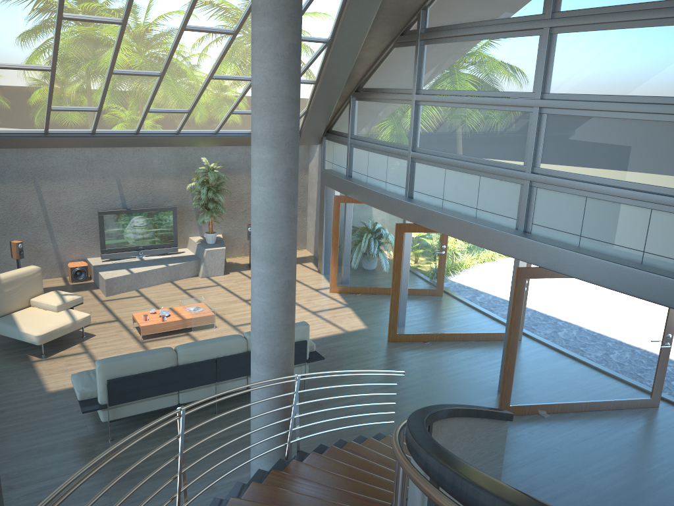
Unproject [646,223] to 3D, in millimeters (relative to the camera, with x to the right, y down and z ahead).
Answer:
(3226, -313, 6094)

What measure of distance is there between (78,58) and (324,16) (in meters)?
3.51

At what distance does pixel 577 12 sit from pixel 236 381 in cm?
586

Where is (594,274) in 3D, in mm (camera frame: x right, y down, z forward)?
(2796, 232, 6332)

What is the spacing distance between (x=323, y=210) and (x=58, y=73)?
19.0 ft

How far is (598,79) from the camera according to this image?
6.36 m

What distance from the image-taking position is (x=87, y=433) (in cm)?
669

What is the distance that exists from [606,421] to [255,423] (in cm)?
475

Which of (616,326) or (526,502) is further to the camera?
(616,326)

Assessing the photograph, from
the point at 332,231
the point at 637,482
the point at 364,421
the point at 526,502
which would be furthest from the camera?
the point at 332,231

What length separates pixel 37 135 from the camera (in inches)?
394

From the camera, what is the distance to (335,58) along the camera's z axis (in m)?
9.53

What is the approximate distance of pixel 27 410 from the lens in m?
7.12

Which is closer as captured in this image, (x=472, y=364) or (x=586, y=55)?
(x=586, y=55)

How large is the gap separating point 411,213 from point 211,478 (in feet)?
16.0

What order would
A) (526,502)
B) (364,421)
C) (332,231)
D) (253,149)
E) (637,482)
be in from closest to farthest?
(526,502)
(253,149)
(637,482)
(364,421)
(332,231)

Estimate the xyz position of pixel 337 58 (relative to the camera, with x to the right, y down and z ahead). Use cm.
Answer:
(1, -318, 956)

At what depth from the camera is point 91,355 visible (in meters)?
8.61

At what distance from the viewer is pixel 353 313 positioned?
35.0 feet

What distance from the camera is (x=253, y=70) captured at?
4407mm

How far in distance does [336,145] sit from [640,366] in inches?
287

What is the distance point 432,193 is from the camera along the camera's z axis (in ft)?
29.5

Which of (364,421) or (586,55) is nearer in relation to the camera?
(586,55)
